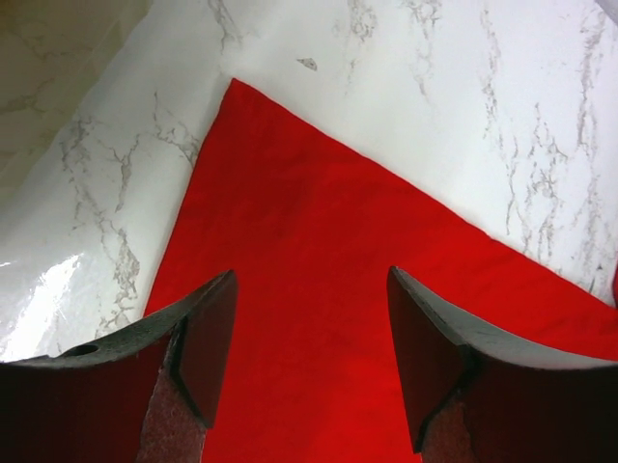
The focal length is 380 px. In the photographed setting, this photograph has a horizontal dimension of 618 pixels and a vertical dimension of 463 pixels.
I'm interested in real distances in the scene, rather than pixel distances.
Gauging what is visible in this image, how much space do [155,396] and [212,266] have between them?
0.125m

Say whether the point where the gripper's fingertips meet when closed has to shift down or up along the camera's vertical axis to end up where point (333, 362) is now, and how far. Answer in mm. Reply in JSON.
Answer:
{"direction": "down", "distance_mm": 59}

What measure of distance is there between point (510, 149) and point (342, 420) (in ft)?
0.711

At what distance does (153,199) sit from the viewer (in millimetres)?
184

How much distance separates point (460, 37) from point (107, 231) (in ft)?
0.784

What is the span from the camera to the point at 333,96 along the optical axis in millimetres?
214

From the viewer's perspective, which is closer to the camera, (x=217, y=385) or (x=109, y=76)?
(x=217, y=385)

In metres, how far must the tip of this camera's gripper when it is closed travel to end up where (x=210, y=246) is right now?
0.070

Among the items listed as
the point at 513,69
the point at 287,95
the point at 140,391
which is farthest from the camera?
the point at 513,69

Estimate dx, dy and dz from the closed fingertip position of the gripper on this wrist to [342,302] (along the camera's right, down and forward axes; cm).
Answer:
(1.8, 2.3, 7.8)

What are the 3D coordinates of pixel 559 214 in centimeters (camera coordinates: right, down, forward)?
(19.2, -1.4, 29.3)

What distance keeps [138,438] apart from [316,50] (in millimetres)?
199

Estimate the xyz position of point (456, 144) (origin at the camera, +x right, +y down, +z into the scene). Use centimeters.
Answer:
(9.4, -5.9, 24.9)

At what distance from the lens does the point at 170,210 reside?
188mm

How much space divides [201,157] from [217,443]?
0.153 metres

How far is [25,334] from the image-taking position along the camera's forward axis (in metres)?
0.170

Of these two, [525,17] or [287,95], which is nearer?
[287,95]

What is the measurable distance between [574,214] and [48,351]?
0.361 metres

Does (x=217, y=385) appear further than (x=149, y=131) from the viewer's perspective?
No

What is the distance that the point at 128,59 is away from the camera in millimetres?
175

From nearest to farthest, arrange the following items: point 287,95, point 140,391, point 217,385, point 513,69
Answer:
point 140,391 → point 217,385 → point 287,95 → point 513,69

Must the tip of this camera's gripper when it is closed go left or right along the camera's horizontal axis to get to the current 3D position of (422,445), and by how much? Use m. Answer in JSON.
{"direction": "right", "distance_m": 0.031}

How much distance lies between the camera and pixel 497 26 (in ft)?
0.832

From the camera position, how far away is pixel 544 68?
27.3 centimetres

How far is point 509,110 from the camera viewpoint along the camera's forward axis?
0.867 ft

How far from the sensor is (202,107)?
189mm

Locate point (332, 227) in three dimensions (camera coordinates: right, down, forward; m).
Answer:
(0.011, -0.003, 0.221)
